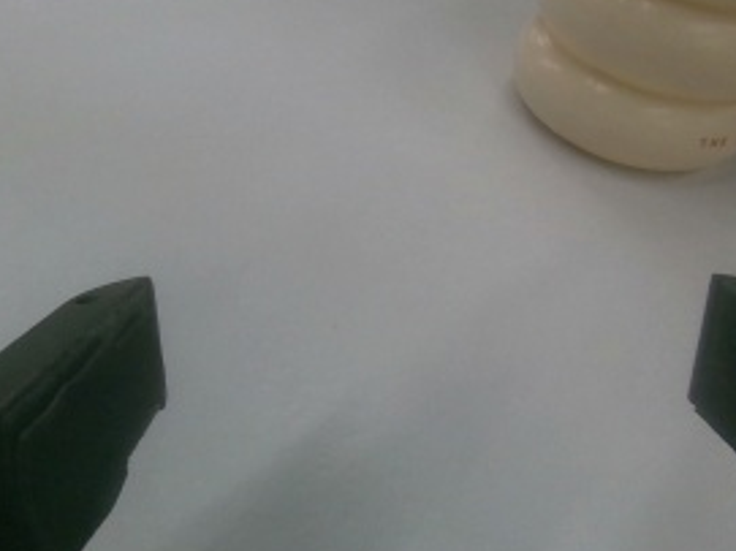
- the cup located at (x=664, y=61) vs the spot at pixel (x=308, y=405) closest: the spot at pixel (x=308, y=405)
- the spot at pixel (x=416, y=508) depth: 5.4 inches
- depth reading for the spot at pixel (x=213, y=226): 7.3 inches
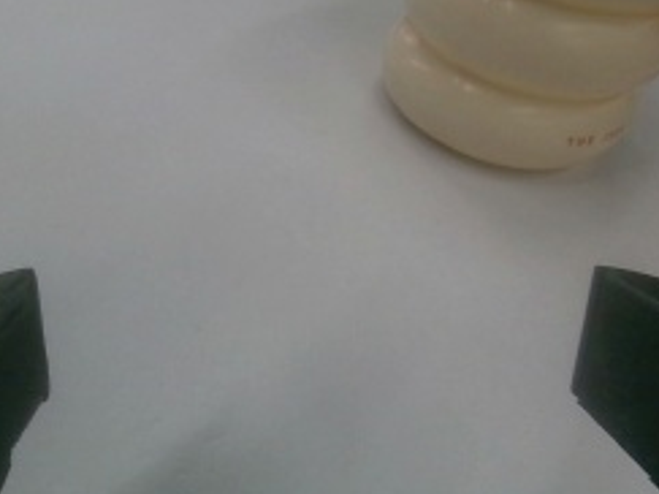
- the cup located at (x=546, y=52) vs the spot at pixel (x=196, y=362) closest: the spot at pixel (x=196, y=362)
- the spot at pixel (x=543, y=394) depth: 6.8 inches
- depth reading for the spot at pixel (x=524, y=96): 8.6 inches
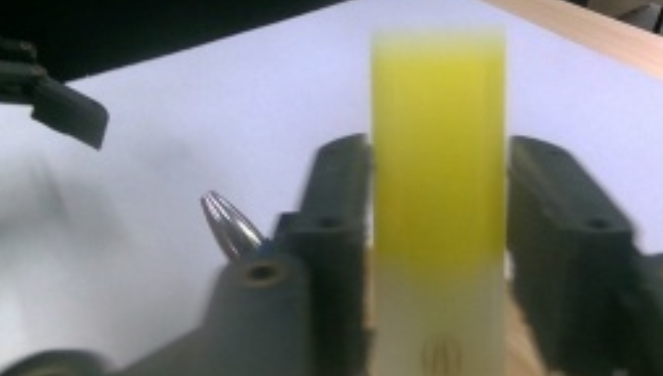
- the spot at pixel (x=546, y=212) vs the spot at pixel (x=659, y=139) closest: the spot at pixel (x=546, y=212)
- the spot at pixel (x=609, y=48) depth: 17.7 inches
- depth reading for the marker located at (x=437, y=228): 3.6 inches
